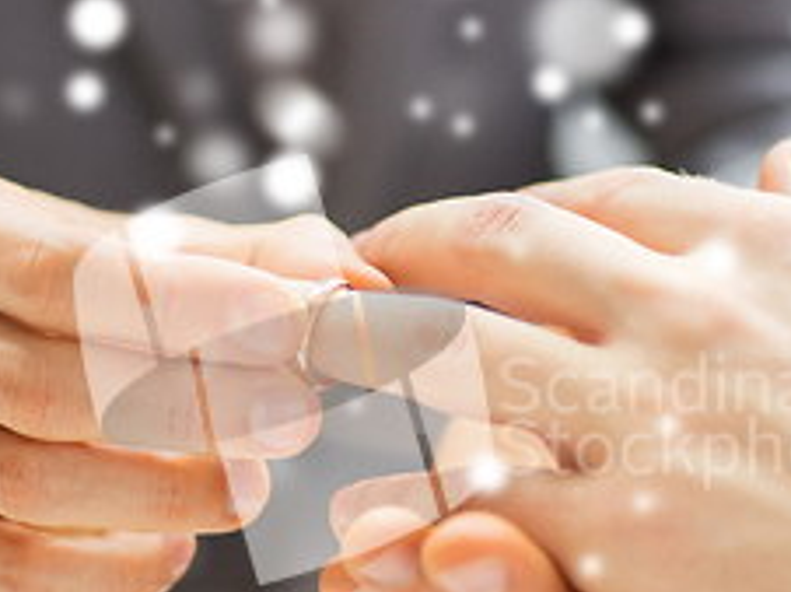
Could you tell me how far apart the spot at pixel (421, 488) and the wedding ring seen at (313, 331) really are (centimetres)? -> 3.9cm.
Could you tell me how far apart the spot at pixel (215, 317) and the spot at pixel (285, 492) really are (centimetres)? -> 4.5cm.
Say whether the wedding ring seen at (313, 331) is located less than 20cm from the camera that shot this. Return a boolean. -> False
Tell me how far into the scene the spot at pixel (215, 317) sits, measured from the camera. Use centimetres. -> 24.1cm.
